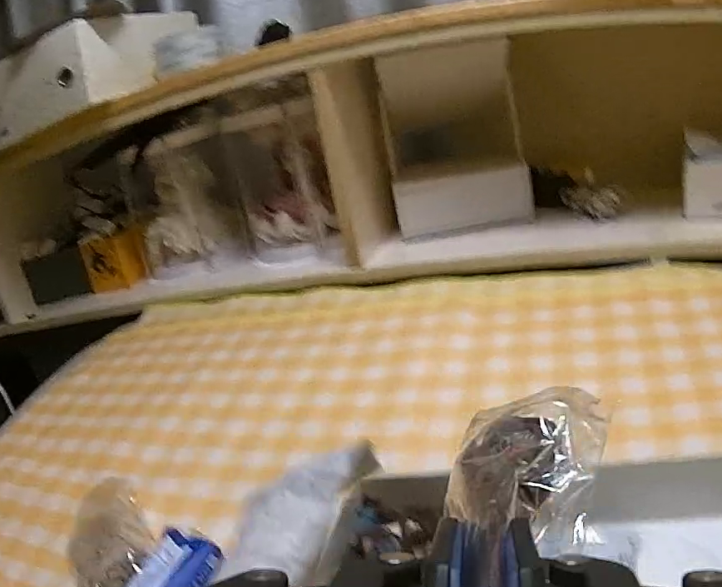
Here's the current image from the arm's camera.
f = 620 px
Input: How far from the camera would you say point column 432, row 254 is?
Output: 29.6 inches
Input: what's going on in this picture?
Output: a gripper's view of a table with a yellow and white checked cloth, some plastic-wrapped things near the front, and a wooden shelf of boxes and ornaments behind.
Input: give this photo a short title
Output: checked tablecloth below cluttered wooden shelves
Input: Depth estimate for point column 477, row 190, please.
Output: 30.6 inches
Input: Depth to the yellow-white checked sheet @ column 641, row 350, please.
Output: 20.0 inches
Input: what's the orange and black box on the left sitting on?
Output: it's sitting on the wooden shelf.
